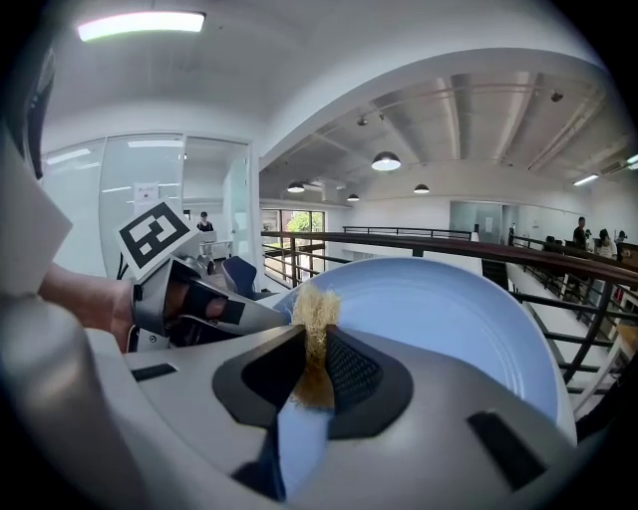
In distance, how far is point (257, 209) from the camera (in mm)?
2296

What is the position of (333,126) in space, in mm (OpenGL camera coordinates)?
(393, 3284, -3208)

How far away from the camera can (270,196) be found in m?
5.430

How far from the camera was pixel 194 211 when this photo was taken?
3799mm

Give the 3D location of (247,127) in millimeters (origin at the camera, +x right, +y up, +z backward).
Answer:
(-1138, 2026, -1894)

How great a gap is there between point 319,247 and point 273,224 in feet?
7.771

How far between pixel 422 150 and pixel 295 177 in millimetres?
4838

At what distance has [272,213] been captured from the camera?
617.2cm

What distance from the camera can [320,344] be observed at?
0.341 feet

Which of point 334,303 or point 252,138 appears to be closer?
point 334,303

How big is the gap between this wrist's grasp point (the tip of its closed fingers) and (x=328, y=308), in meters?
0.019

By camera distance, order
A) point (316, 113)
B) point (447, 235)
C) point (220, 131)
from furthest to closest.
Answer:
point (447, 235) > point (220, 131) > point (316, 113)

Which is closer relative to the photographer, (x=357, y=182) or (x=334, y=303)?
(x=334, y=303)

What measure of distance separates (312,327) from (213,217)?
5.276m

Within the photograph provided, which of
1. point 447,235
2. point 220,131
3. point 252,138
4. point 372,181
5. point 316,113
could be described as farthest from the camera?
point 372,181

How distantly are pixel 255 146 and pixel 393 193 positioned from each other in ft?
19.428

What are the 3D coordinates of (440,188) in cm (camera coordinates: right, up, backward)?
(475.1, 251.4, -468.2)

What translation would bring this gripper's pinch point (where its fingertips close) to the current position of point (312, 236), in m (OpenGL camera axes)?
(-0.052, 0.226, -1.454)

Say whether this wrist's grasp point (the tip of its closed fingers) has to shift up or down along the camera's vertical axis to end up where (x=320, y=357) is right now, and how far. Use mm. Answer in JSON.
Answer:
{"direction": "down", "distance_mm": 27}

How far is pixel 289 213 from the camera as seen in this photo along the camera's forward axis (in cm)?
642.7

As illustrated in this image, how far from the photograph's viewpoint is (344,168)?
19.506ft

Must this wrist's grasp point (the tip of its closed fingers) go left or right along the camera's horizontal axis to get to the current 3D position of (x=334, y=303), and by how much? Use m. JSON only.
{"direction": "right", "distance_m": 0.019}

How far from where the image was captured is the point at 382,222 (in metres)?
6.698

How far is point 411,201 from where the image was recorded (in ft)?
18.644

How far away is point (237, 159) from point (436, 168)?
6642mm

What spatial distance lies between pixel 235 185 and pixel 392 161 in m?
2.885

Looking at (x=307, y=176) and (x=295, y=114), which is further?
(x=307, y=176)
